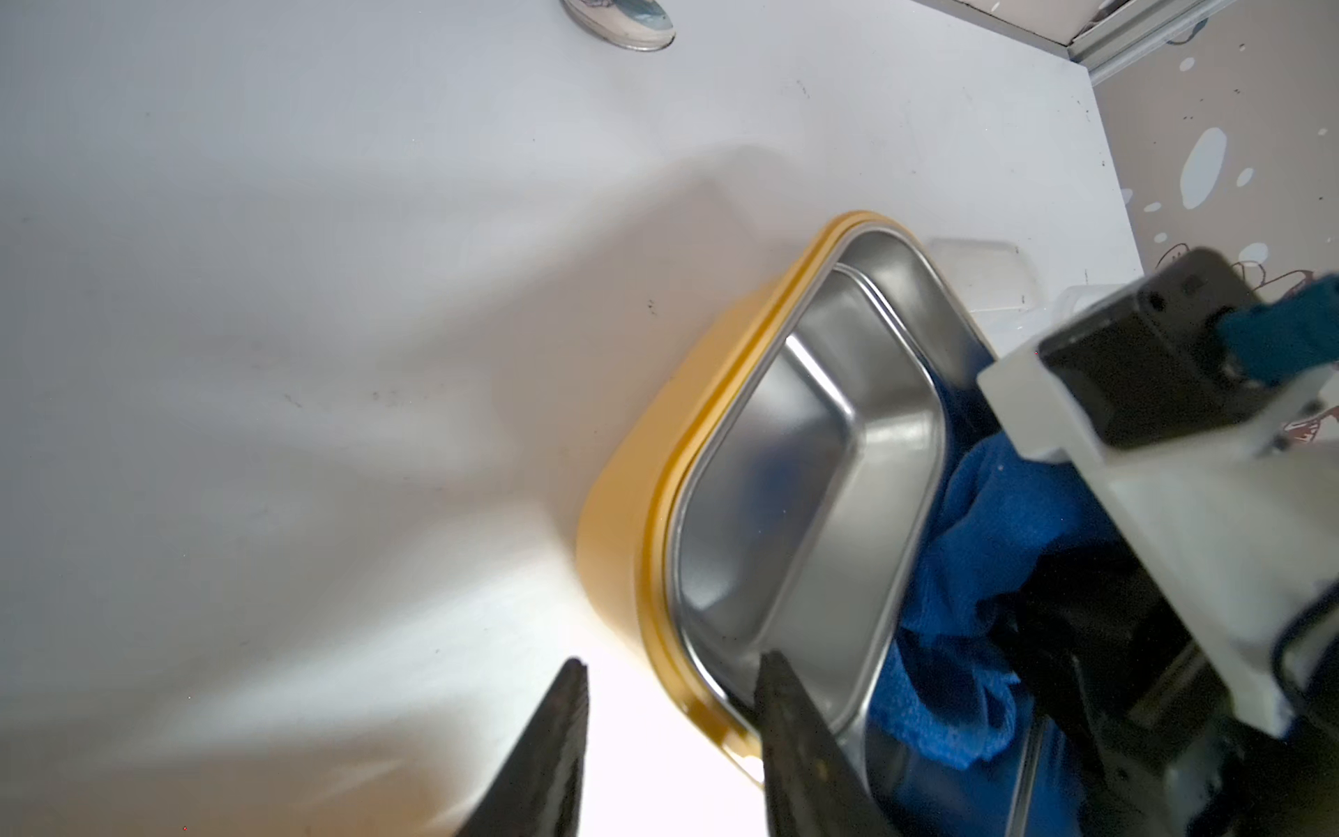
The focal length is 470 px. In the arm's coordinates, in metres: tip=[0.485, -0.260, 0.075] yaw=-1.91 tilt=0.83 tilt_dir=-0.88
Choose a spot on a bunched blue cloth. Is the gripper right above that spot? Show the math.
Bunched blue cloth: at (1014, 522)
Where the gripper would land: (667, 675)
Offset right in the image ≈ 0.105 m
Offset up in the image ≈ 0.029 m
Image right, in the arm's axes = (cos(yaw), sin(yaw)) = (cos(-1.91), sin(-1.91)) = (-0.333, -0.943)
Image up, in the arm's axes = (-sin(yaw), cos(yaw)) = (0.943, -0.333)
Move = offset right * image right + offset up * image up = 0.105 * (-0.333, -0.943) + 0.029 * (0.943, -0.333) = (-0.008, -0.109) m
New position = tip + move = (0.485, -0.260) + (-0.008, -0.109) = (0.477, -0.369) m
Length of the move = sqrt((-0.008)^2 + (-0.109)^2) = 0.109 m
Lined up (within 0.02 m)? 0.109 >= 0.02, so no
